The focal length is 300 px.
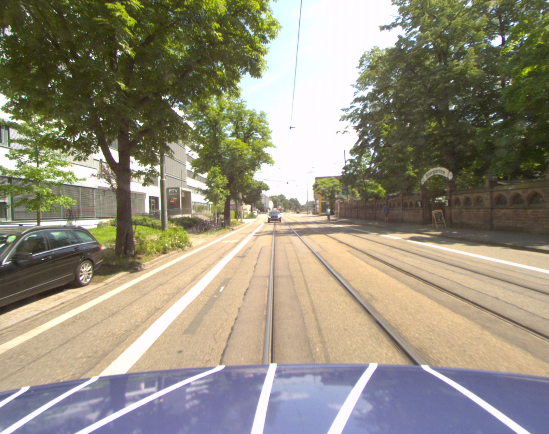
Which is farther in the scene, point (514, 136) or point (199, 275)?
point (514, 136)

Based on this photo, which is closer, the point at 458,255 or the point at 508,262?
the point at 508,262

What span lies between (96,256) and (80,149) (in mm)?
3523

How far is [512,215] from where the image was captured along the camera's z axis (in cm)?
1369

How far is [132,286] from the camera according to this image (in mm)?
7212

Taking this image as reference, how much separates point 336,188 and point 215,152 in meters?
43.6

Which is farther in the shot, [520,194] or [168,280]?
[520,194]

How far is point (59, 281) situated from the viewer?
7.05 meters

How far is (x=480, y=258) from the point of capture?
29.4 feet

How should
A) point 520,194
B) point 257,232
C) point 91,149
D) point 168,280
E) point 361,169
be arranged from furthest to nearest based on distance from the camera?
point 361,169, point 257,232, point 520,194, point 91,149, point 168,280

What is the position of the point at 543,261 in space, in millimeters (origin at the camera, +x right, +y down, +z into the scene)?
(7563, 1252, 8360)

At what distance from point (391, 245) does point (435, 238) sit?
14.7 ft

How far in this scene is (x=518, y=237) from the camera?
12621 millimetres

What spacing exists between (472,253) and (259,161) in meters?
21.0

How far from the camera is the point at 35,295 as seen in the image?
5.51 meters

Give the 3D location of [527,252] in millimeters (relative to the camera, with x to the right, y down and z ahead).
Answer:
(8379, 1156, 9845)

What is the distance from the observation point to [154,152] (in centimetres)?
1085

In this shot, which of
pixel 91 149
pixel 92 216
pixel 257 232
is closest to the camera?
pixel 91 149

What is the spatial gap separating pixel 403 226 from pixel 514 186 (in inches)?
353

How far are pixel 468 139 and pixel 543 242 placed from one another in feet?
40.2

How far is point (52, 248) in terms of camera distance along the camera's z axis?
6.13 meters

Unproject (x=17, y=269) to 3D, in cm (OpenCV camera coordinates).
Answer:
(-432, 88, 495)

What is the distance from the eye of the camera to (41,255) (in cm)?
573
